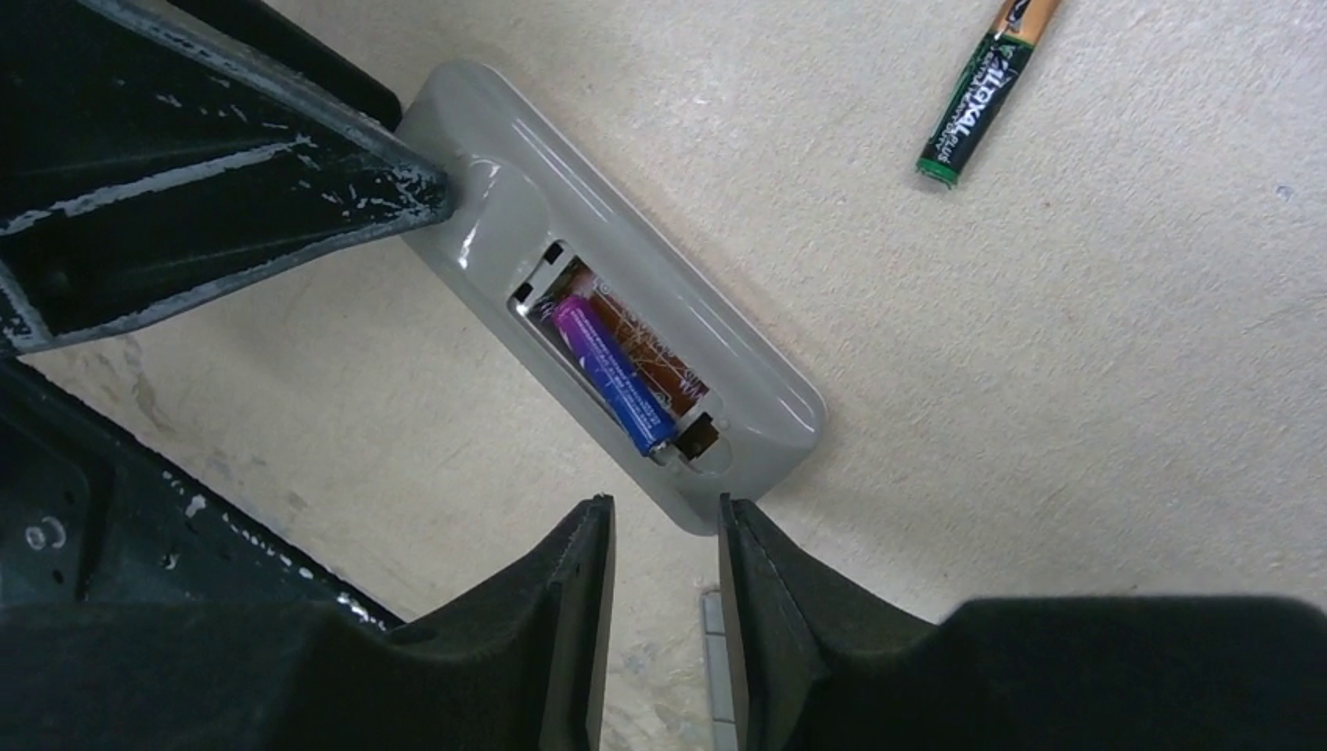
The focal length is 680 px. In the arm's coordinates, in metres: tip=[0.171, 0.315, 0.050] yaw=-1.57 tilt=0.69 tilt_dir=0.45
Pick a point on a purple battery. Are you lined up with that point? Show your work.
Purple battery: pixel (647, 423)
Going straight down, the gripper lands at: (693, 478)
Gap right in the image ≈ -0.009 m
Gap up in the image ≈ 0.015 m
Image right, in the arm's axes = (cos(yaw), sin(yaw)) = (cos(-1.57), sin(-1.57)) = (0.001, -1.000)
Image up, in the arm's axes = (-sin(yaw), cos(yaw)) = (1.000, 0.001)
Move = gap right · image right + gap up · image up = -0.009 · (0.001, -1.000) + 0.015 · (1.000, 0.001) = (0.015, 0.009) m
Target = tip + move = (0.171, 0.315) + (0.015, 0.009) = (0.186, 0.324) m
Length of the move = √(0.015² + 0.009²) = 0.017 m
Lined up (within 0.02 m)? 0.017 < 0.02, so yes
